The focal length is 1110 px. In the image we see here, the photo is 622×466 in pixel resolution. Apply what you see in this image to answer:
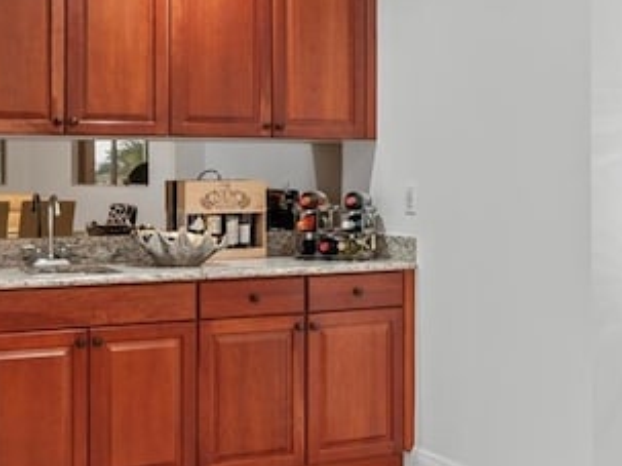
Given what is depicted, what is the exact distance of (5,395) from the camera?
373 centimetres

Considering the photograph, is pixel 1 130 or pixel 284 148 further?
pixel 284 148

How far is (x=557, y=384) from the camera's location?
3.73 m

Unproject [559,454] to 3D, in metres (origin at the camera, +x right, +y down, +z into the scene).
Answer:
(0.83, 0.74, 3.73)

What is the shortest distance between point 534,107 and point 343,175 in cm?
133

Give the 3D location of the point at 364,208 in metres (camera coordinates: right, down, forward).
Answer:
(0.23, -0.11, 4.71)

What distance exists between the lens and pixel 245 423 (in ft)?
13.8

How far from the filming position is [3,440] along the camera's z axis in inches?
147

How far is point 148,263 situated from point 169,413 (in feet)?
2.23

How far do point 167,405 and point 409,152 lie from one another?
1.40 metres

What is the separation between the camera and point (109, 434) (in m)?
3.94

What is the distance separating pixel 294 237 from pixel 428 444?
1058mm

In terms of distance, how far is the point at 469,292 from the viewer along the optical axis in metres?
4.15

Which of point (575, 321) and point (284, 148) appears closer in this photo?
point (575, 321)

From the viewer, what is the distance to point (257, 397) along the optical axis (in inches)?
166

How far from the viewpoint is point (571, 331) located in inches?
144

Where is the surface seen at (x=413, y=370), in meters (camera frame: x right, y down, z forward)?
(0.41, 0.55, 4.52)

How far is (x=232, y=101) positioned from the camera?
4.45m

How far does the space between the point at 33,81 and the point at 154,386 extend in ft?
3.95

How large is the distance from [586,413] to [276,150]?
1842mm
